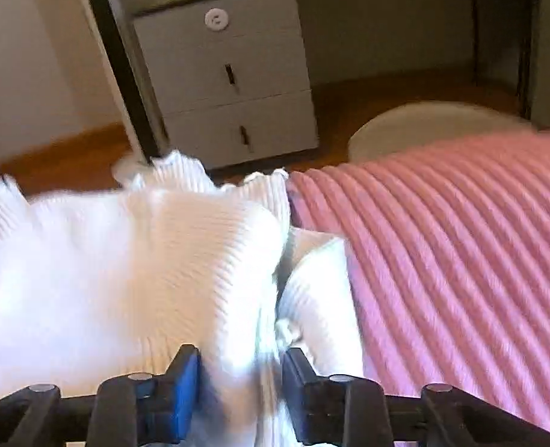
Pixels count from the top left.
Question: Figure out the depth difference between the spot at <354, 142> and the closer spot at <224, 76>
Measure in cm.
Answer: The difference in camera distance, the spot at <354, 142> minus the spot at <224, 76>, is 24 cm.

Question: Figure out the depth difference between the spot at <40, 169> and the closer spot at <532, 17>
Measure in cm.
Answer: The difference in camera distance, the spot at <40, 169> minus the spot at <532, 17>, is 49 cm.

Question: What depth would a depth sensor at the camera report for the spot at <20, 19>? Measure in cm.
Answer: In camera coordinates, the spot at <20, 19> has a depth of 128 cm.

